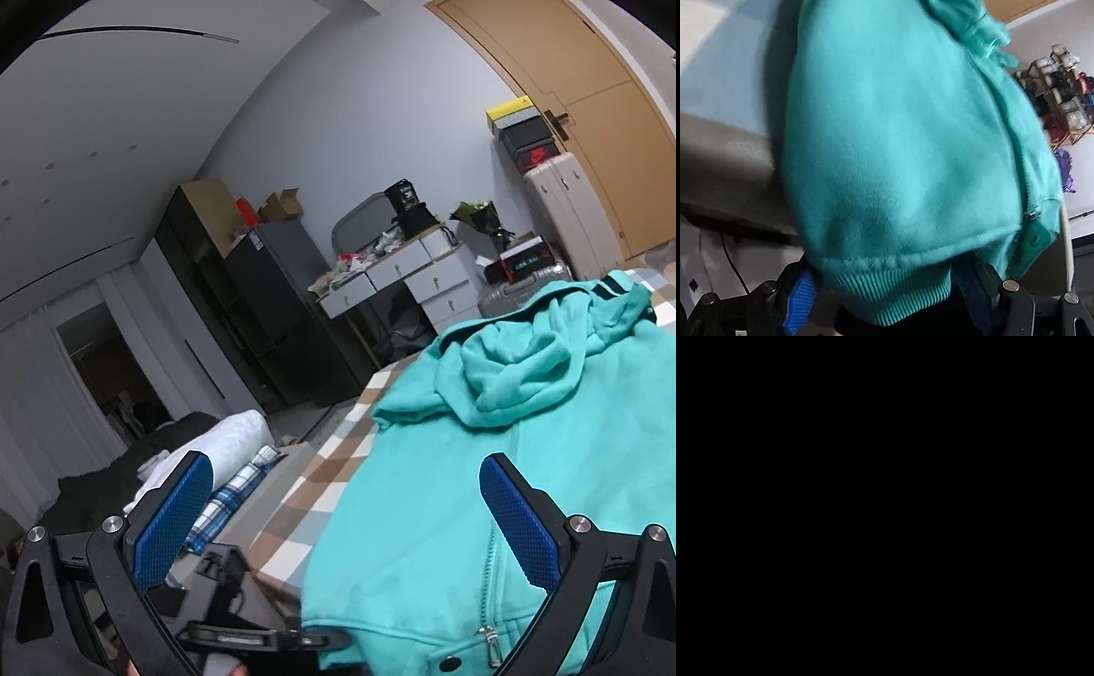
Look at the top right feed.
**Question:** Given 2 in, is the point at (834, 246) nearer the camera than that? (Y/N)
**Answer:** N

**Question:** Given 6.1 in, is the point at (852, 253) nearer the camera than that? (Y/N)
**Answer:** Y

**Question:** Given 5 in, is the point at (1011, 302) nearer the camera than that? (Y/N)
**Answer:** Y

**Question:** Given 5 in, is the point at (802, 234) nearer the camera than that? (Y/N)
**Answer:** Y

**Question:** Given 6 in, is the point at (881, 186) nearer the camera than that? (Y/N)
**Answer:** Y

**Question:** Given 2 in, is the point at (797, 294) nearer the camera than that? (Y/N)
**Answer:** N

